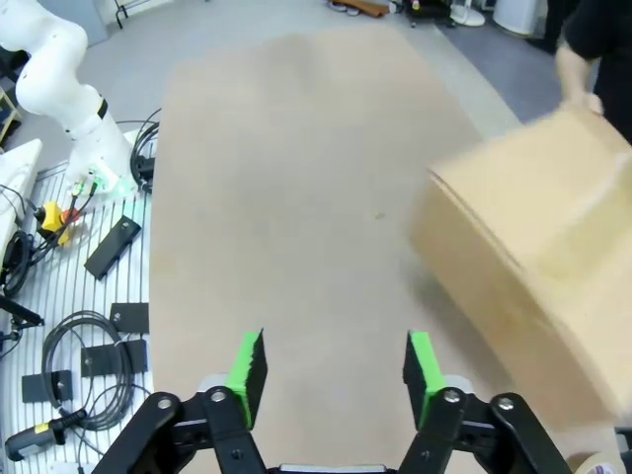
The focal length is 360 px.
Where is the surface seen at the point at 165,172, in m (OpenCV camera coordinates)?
(-0.272, -0.130, 0.593)

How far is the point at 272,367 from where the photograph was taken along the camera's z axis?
1.384ft

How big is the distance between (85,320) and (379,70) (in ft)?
2.611

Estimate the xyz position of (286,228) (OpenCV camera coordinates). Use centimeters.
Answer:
(-4.3, -2.3, 51.5)

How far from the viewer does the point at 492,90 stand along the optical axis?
1974mm

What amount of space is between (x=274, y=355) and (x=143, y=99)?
2.376 metres

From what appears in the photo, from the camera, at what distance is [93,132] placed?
651 millimetres

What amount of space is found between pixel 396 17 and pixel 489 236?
9.649 ft

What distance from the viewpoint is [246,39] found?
7.950 feet

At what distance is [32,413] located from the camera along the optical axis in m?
0.510

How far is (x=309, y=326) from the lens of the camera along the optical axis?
445mm

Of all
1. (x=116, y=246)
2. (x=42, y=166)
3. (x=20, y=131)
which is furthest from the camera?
(x=20, y=131)

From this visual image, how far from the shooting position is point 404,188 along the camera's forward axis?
53.8 cm

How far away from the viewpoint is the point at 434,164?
1.832 feet

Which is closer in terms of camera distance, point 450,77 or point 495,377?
point 495,377

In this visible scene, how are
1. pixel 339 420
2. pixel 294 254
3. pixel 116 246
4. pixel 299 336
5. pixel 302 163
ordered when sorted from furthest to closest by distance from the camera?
1. pixel 116 246
2. pixel 302 163
3. pixel 294 254
4. pixel 299 336
5. pixel 339 420

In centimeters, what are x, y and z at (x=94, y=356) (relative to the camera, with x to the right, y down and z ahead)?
(-42.5, 21.4, 56.6)

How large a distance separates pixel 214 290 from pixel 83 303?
0.393 metres

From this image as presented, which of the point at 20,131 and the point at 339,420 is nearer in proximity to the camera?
the point at 339,420

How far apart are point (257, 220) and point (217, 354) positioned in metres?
0.203

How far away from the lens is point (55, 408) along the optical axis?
0.505m

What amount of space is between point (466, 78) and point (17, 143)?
3.570 m
